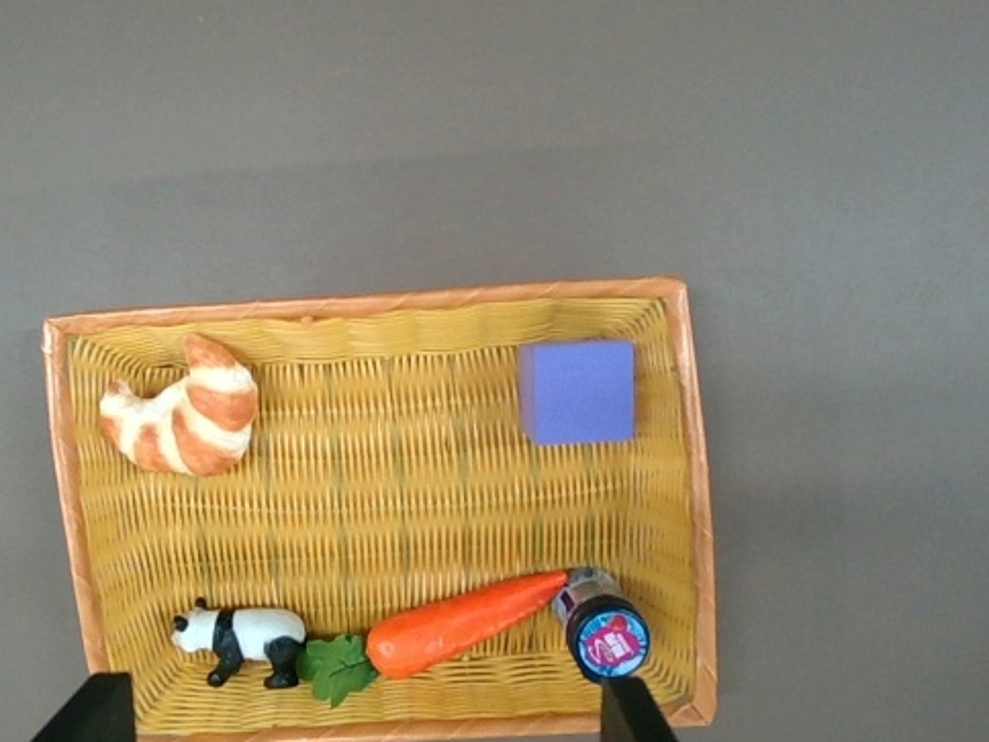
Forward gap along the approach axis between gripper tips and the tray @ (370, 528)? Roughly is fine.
38 cm.
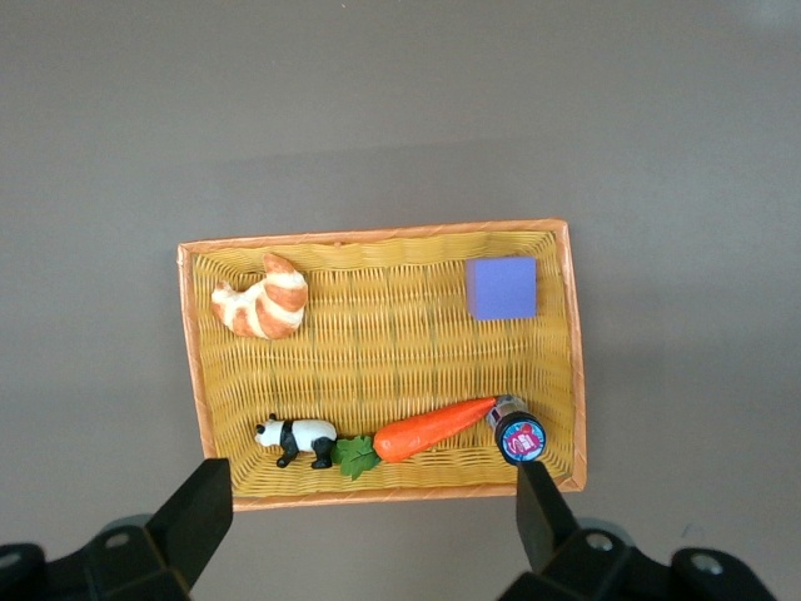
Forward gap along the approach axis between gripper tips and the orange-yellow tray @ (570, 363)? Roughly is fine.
33 cm.
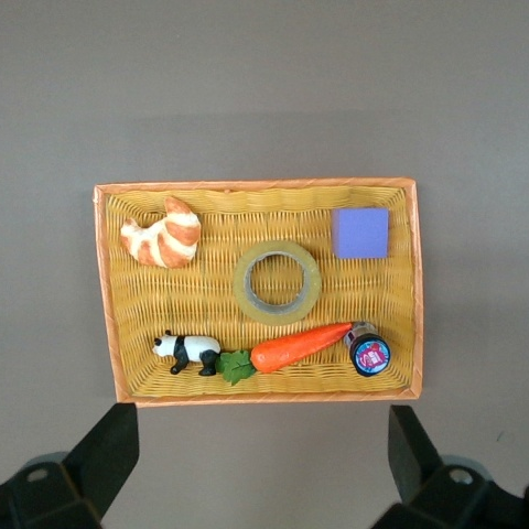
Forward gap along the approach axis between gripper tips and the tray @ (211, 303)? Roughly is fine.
43 cm.
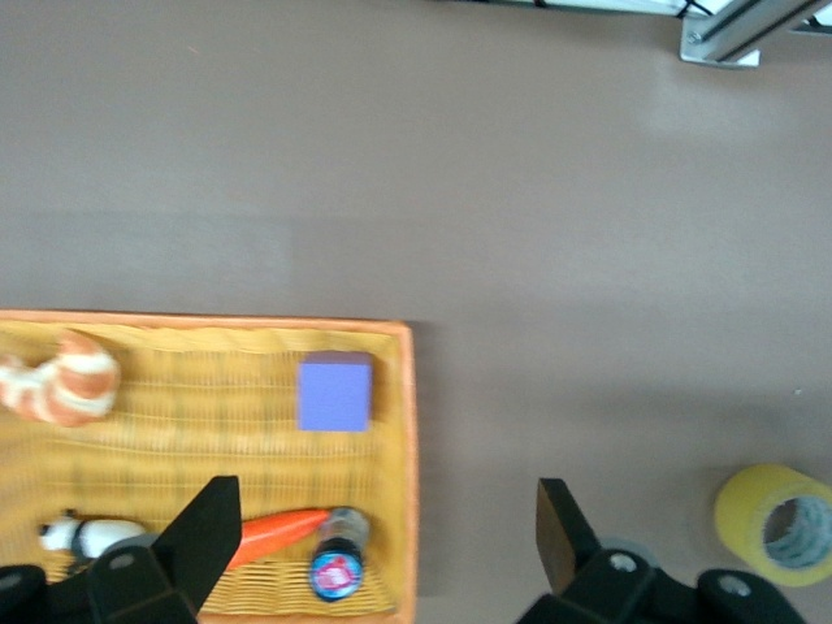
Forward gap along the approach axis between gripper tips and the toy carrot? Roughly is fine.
31 cm.
